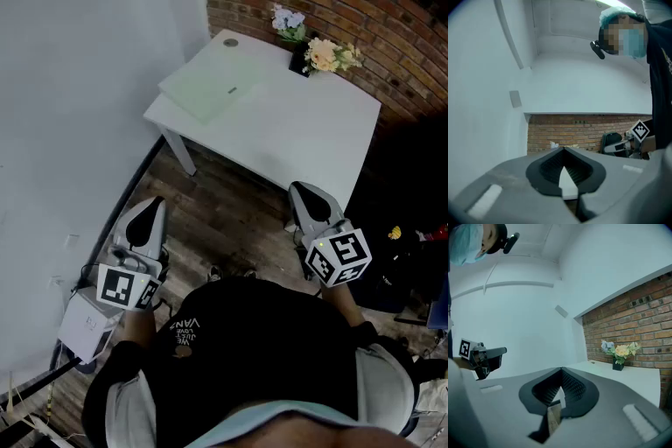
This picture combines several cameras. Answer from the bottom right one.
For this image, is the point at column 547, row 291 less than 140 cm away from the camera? yes
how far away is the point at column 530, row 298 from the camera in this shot 91.0 cm
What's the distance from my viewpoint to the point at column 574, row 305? 88.1 cm
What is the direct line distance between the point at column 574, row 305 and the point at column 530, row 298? 68.5 cm
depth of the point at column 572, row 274 78.4 cm
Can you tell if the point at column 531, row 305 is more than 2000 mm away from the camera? no
